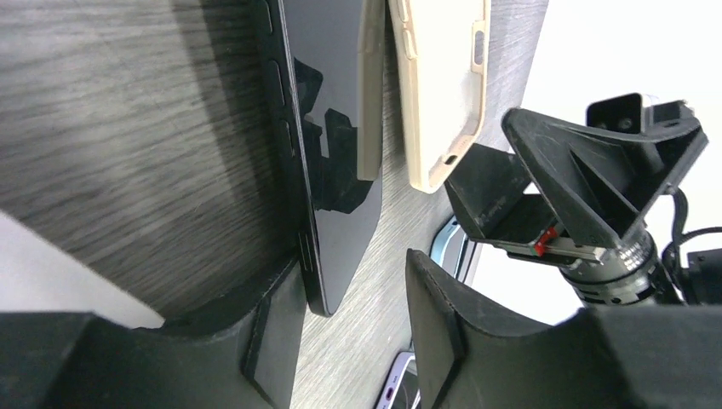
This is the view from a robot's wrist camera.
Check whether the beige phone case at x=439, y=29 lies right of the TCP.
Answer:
yes
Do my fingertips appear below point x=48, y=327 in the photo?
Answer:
no
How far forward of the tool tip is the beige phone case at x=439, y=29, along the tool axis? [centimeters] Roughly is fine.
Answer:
9 centimeters
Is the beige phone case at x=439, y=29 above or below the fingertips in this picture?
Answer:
above
